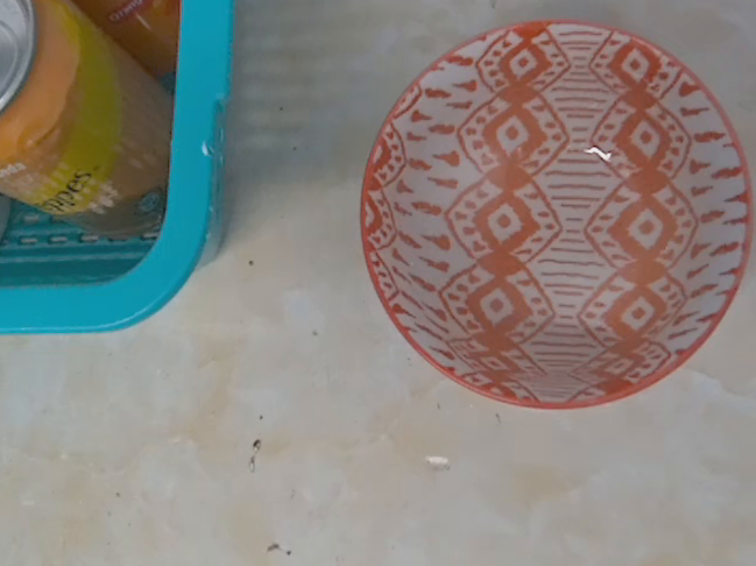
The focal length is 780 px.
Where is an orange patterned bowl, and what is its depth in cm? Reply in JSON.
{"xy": [557, 167], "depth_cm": 28.3}
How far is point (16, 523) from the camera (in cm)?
32.9
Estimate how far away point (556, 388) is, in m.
0.237
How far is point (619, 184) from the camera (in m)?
0.274
